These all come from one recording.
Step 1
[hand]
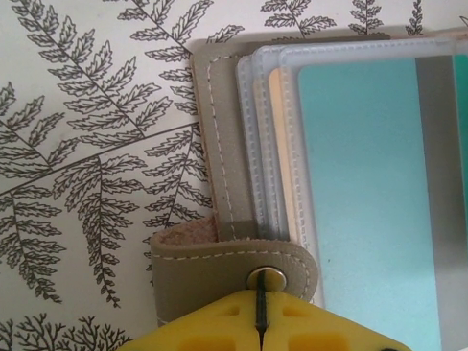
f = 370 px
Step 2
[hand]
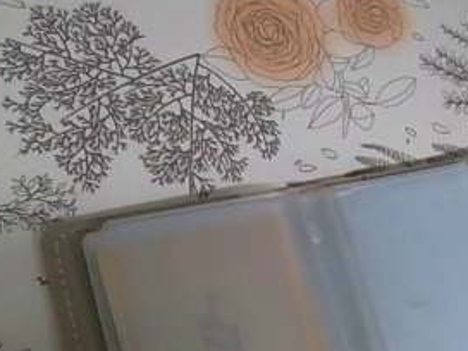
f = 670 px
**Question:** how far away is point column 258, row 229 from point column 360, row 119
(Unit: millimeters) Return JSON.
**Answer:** {"value_mm": 60}

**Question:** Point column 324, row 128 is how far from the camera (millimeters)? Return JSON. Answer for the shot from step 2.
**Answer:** {"value_mm": 224}

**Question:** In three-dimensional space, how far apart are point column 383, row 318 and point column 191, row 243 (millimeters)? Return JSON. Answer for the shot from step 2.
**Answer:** {"value_mm": 62}

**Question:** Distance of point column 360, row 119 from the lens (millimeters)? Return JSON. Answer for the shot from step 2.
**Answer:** {"value_mm": 230}

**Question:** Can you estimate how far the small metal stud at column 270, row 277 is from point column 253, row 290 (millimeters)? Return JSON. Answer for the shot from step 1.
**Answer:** {"value_mm": 5}

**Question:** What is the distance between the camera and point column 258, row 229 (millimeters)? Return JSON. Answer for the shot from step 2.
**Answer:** {"value_mm": 195}

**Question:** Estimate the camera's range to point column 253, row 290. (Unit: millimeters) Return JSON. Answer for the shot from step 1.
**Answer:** {"value_mm": 88}

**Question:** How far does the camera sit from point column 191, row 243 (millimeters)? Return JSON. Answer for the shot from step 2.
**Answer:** {"value_mm": 185}

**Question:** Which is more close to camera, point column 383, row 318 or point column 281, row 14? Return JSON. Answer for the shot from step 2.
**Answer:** {"value": "point column 383, row 318"}

